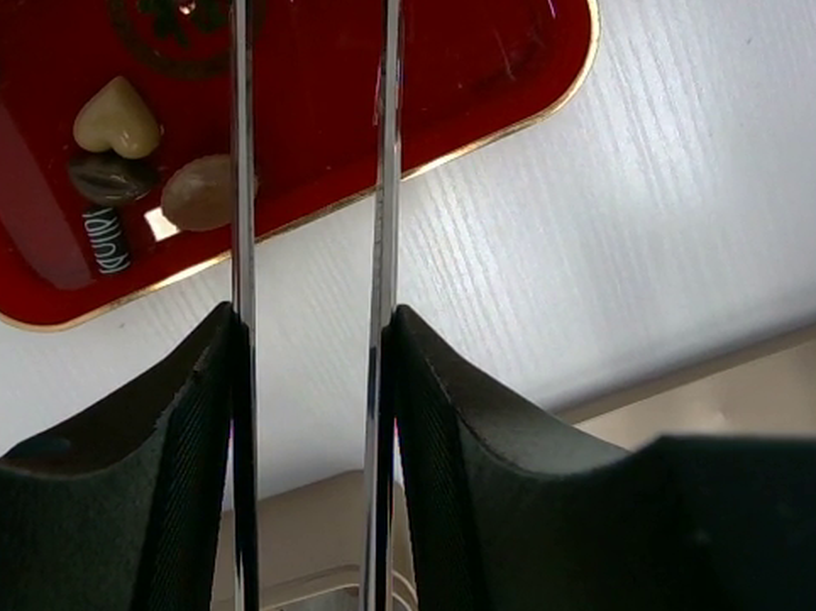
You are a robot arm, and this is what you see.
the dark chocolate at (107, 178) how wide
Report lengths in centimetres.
1.9
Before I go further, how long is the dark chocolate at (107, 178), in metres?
0.031
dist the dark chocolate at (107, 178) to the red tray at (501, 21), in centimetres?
14.8
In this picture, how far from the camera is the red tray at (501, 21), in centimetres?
22.3
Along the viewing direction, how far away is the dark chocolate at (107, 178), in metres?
0.238
